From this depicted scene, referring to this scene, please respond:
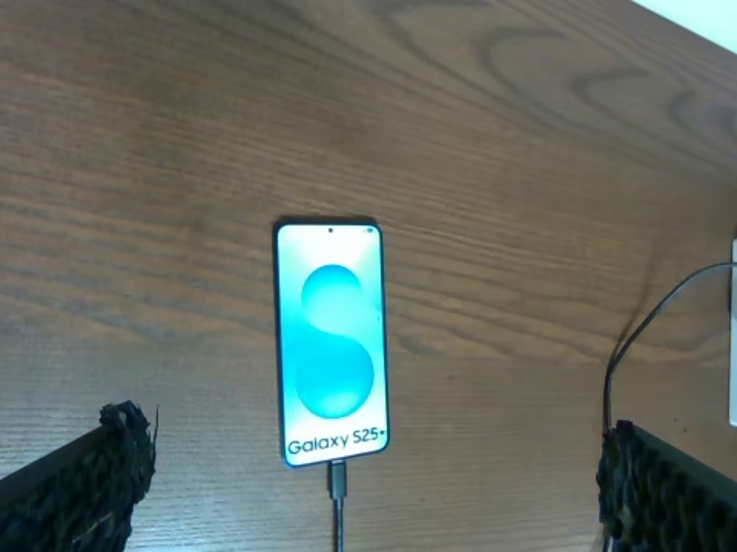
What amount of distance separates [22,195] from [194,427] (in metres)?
0.16

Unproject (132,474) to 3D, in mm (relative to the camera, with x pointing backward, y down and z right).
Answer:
(-98, 39, -46)

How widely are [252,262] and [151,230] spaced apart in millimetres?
62

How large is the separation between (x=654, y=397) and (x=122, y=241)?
1.572ft

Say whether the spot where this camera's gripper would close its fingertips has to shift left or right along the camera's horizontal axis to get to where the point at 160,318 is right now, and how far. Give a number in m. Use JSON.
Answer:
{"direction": "left", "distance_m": 0.123}

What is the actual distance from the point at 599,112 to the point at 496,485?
342 millimetres

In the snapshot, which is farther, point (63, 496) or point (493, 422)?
point (493, 422)

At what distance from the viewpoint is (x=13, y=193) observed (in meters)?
0.27

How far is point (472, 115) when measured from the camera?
0.39 meters

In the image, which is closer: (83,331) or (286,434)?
(83,331)

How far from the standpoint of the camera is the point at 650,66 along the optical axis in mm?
488

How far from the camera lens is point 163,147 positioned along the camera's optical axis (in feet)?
0.98

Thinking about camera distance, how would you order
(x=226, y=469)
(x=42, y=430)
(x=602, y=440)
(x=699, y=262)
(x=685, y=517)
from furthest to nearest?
1. (x=699, y=262)
2. (x=602, y=440)
3. (x=226, y=469)
4. (x=42, y=430)
5. (x=685, y=517)

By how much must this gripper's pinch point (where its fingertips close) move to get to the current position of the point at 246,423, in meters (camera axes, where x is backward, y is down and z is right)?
(-0.219, 0.059, -0.077)

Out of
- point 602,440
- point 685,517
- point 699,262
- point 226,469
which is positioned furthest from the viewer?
point 699,262

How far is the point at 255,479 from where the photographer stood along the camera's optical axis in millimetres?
315

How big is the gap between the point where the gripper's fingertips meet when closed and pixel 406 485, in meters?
0.29

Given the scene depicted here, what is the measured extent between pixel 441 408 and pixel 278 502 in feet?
0.43

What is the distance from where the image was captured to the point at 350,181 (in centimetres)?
34.9

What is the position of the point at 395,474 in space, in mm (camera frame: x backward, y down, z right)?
(-357, 142, 19)

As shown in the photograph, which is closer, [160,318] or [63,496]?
[63,496]

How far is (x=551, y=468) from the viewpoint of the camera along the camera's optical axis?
41.8 centimetres

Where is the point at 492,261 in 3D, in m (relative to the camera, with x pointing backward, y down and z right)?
(-0.398, -0.012, 0.099)

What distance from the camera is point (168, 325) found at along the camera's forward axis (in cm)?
29.7

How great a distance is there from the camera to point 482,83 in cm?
39.9

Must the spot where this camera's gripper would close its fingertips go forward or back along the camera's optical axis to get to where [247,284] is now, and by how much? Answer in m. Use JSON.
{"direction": "forward", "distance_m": 0.222}

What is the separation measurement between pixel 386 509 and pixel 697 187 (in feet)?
1.48
